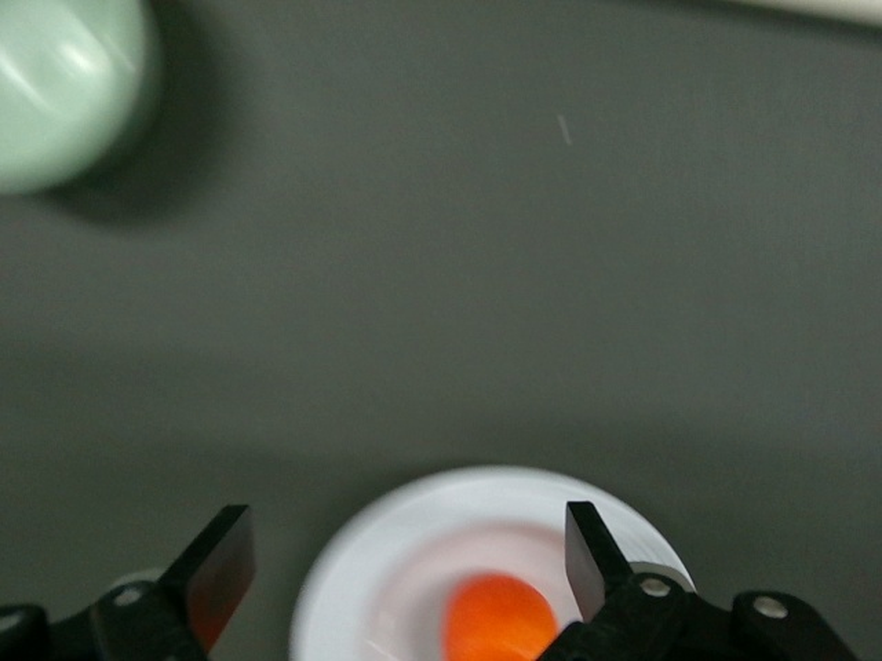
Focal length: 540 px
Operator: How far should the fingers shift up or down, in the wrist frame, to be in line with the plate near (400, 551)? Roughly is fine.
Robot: Down 6 centimeters.
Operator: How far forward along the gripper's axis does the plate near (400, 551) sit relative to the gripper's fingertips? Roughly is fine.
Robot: 12 centimeters.
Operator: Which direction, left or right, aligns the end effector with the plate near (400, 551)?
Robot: Left.
